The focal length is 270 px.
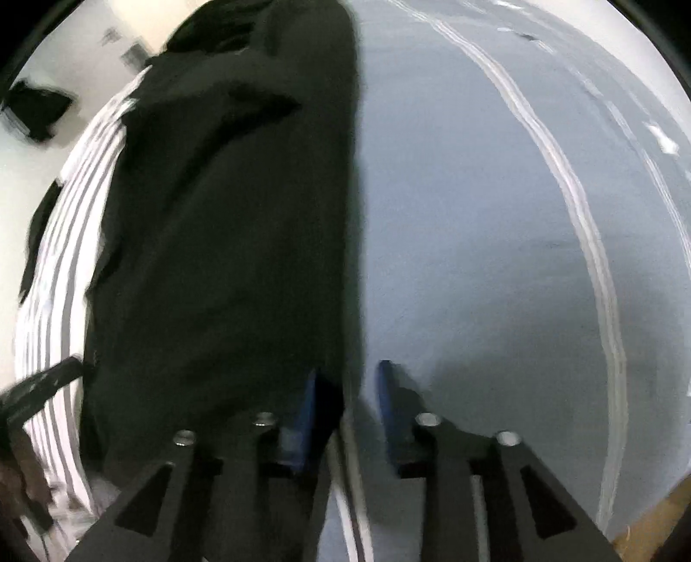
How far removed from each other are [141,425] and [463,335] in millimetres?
202

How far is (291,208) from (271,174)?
0.03 meters

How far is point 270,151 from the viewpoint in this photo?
0.513 ft

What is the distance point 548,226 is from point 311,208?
0.14 m

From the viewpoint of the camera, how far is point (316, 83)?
16.9 cm

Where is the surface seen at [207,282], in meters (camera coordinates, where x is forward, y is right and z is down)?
(0.139, -0.078, -0.008)

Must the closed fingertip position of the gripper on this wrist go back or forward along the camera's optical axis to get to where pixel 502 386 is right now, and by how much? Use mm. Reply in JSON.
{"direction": "back", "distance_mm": 24}

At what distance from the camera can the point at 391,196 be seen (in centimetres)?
14.1

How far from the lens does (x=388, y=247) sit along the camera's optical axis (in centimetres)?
13.3

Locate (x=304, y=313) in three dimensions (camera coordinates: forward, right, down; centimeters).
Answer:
(12.8, -1.9, 0.8)

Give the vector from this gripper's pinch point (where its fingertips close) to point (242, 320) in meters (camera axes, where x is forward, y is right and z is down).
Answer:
(0.001, -0.053, -0.025)

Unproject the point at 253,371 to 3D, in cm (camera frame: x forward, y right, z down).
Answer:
(12.3, -4.5, 3.6)

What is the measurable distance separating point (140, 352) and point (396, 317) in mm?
161

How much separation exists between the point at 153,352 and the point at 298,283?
104mm

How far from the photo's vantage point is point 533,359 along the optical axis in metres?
0.10

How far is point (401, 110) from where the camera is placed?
15.7cm

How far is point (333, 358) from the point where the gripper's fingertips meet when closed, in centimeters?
1.3

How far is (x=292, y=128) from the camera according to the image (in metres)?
0.16

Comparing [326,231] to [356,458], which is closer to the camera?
[356,458]

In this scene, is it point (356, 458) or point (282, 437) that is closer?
point (282, 437)

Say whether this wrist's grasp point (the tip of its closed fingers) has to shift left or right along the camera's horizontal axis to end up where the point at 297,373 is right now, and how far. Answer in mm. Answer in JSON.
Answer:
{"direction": "left", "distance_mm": 23}

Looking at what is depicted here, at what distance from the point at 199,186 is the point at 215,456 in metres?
0.17

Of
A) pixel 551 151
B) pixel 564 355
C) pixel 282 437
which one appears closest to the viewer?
pixel 282 437

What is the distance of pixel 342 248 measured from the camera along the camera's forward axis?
0.443ft

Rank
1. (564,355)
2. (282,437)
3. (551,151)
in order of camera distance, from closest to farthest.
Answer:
1. (282,437)
2. (564,355)
3. (551,151)

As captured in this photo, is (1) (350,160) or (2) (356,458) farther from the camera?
(1) (350,160)

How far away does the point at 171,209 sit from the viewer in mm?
155
